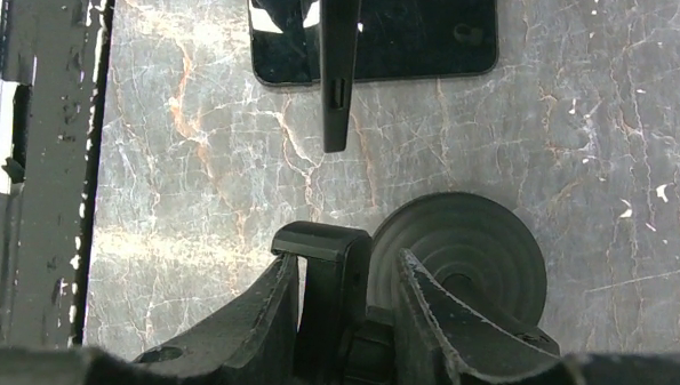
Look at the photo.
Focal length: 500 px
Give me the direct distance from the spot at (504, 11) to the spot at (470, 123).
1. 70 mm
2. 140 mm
1. 70 mm
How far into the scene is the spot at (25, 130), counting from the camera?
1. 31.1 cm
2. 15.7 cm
1. 31.1 cm
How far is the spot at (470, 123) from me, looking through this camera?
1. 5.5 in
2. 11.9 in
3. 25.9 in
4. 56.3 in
2. 11.9 in
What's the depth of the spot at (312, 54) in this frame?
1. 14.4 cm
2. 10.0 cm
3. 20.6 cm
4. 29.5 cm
4. 29.5 cm
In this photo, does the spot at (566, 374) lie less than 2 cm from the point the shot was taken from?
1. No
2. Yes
1. No
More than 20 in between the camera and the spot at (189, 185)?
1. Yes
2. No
2. No
